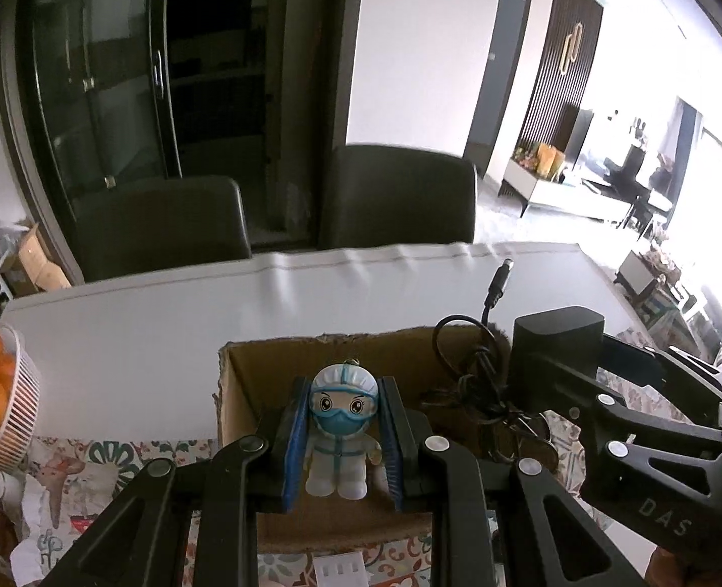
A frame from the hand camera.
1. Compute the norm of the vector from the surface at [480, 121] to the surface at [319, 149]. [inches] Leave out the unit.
96.6
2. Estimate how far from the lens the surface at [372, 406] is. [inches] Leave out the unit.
4.0
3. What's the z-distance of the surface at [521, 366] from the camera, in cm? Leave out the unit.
12.3
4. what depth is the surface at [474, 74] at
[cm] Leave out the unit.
106.4
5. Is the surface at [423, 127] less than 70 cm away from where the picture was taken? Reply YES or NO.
NO
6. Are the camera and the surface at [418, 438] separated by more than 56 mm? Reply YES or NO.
YES
